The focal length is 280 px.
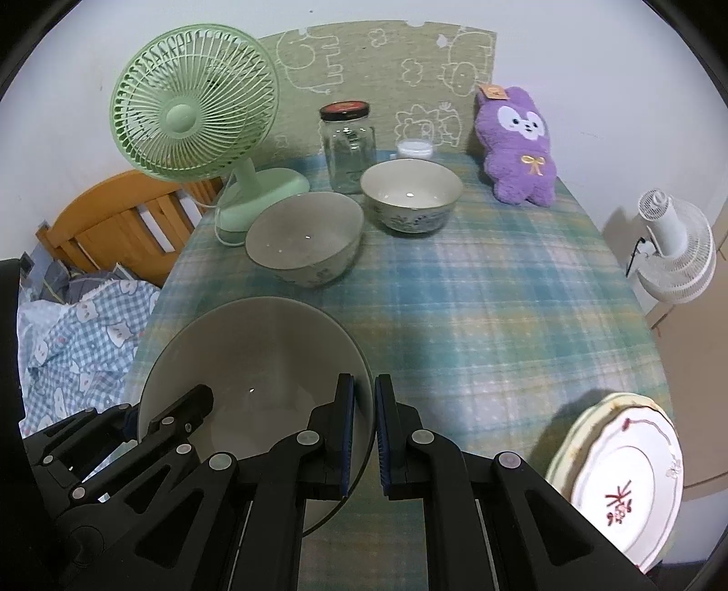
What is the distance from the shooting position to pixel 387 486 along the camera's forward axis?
0.065 metres

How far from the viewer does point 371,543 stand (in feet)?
0.545

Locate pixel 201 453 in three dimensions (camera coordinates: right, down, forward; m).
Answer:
(-0.097, 0.086, 0.134)

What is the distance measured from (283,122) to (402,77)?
23.2 centimetres

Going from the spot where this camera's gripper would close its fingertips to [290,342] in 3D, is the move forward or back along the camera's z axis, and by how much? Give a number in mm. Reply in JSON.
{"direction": "forward", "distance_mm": 23}

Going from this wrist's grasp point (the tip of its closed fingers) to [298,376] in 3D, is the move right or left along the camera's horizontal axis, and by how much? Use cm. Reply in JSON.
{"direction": "left", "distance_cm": 3.8}

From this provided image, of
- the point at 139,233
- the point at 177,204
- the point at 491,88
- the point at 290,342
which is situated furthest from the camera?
the point at 139,233

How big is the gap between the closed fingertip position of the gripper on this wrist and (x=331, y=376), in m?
0.020

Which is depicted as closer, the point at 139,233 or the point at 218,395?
the point at 218,395

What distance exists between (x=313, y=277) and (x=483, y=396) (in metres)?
0.191

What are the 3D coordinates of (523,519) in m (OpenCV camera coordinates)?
(0.037, 0.048, 0.043)

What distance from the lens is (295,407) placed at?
0.158 meters

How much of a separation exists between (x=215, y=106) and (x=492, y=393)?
15.57 inches

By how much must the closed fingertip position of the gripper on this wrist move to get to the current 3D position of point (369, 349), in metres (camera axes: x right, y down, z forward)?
(0.006, -0.001, 0.137)

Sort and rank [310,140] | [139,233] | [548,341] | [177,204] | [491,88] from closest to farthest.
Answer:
[548,341], [491,88], [310,140], [177,204], [139,233]

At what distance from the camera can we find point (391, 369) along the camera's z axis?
0.828ft

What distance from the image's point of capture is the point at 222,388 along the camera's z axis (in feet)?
0.506

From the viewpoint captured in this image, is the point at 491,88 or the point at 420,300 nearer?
the point at 420,300

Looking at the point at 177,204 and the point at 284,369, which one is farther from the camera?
the point at 177,204

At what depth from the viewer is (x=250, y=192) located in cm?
40.2

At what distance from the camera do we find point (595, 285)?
28.2 cm

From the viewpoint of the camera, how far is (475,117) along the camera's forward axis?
39.6 cm

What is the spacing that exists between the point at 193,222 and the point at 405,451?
2.444ft

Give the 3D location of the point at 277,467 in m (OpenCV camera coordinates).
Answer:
(-0.023, 0.042, 0.065)

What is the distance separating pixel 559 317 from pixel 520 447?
156 millimetres

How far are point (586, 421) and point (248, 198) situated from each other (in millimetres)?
520

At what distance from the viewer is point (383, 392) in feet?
0.339
